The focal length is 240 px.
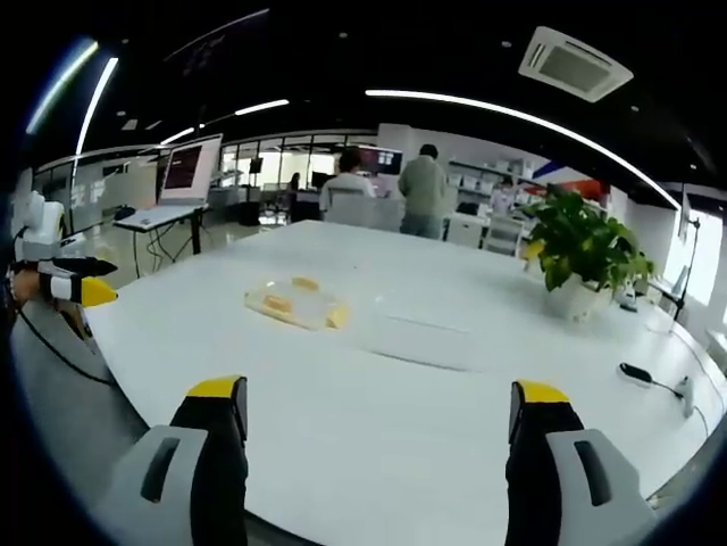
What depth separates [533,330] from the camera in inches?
16.77

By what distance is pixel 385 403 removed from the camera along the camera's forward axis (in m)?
0.250

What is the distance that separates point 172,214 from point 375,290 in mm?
643

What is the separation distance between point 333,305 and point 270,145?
21.312ft

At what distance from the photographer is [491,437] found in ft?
0.659

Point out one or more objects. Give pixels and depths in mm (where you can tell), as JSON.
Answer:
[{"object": "container", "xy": [298, 305], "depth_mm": 391}, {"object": "potted plant", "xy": [582, 256]}]

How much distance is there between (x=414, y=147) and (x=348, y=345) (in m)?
6.041

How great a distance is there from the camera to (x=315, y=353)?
319 mm

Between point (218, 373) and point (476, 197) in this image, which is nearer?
point (218, 373)

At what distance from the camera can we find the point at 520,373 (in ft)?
0.991

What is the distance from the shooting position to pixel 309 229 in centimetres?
109.3

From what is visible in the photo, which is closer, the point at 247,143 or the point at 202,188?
the point at 202,188

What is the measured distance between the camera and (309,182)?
17.563ft

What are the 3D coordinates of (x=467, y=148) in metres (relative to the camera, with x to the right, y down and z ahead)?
(2.293, -3.116, 4.924)

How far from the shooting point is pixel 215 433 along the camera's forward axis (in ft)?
0.183

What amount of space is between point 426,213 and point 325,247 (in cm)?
190.9

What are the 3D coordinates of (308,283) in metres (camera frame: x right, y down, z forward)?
(-0.127, 0.013, 0.463)

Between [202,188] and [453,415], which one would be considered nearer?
[453,415]
